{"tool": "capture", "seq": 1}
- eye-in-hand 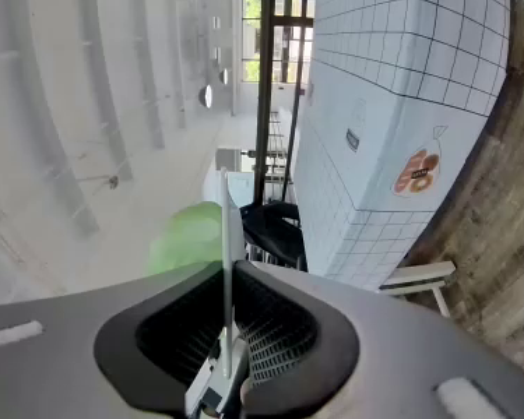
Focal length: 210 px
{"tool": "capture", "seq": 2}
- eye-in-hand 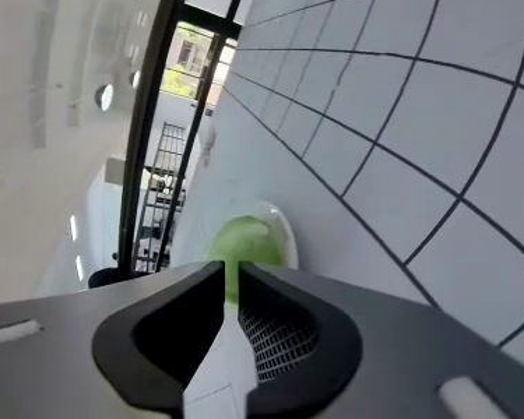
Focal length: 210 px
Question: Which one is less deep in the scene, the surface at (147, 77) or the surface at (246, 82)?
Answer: the surface at (246, 82)

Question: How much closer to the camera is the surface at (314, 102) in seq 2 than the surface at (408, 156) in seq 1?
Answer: 229 millimeters

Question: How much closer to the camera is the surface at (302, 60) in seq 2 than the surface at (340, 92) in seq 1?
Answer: 388 millimeters

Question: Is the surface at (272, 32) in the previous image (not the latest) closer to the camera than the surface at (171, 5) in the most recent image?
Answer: nope

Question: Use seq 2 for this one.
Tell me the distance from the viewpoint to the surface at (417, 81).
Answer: 109 millimeters

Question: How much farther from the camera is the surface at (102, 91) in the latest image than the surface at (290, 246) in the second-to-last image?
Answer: 1125 millimeters

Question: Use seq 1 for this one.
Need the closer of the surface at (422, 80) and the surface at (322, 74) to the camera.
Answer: the surface at (422, 80)

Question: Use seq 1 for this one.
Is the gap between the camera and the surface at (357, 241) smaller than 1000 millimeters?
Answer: yep

